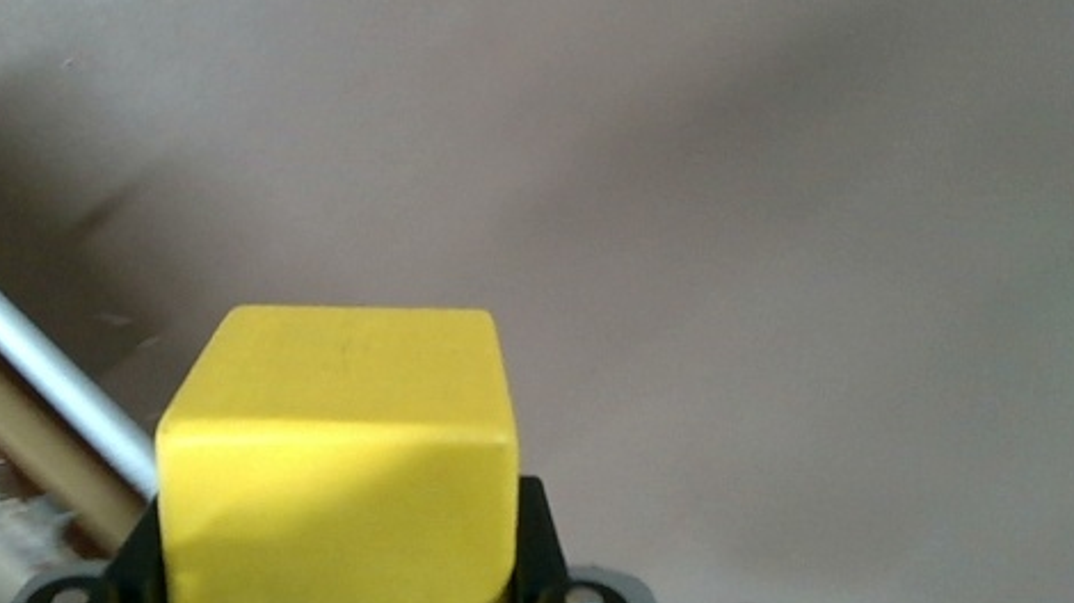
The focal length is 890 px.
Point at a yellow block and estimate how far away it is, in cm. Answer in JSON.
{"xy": [337, 441], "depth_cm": 11.6}
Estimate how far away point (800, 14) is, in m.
0.47
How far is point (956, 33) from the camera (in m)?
0.47
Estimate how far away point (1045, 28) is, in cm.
47.1
